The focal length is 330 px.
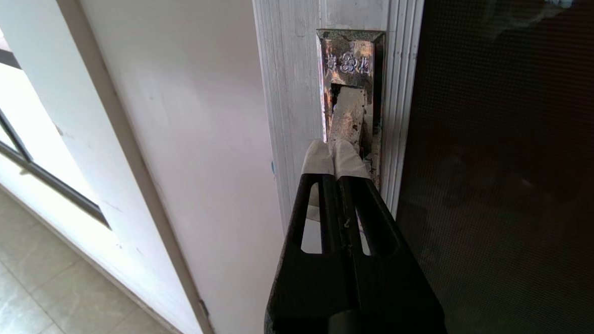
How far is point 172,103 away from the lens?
1.923 ft

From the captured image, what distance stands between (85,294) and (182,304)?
3.130 feet

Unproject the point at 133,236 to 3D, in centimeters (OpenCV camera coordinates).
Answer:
(-54.1, 23.0, 109.9)

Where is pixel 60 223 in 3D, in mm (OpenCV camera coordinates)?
(-1342, 320, 1890)

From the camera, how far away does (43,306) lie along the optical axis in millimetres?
1756

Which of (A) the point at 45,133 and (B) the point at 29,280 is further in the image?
(B) the point at 29,280

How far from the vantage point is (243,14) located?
1.273 feet

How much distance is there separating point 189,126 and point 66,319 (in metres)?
1.679

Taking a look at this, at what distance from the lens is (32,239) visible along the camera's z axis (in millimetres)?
2166

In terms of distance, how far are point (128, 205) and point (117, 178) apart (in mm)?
99

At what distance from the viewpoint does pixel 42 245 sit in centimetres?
211.6

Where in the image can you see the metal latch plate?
(349,80)

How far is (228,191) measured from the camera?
0.625m

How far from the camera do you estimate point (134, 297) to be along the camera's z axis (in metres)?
1.665

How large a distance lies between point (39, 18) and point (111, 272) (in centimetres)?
143.1

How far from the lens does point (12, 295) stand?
1.829 meters

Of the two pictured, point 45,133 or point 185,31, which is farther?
point 45,133
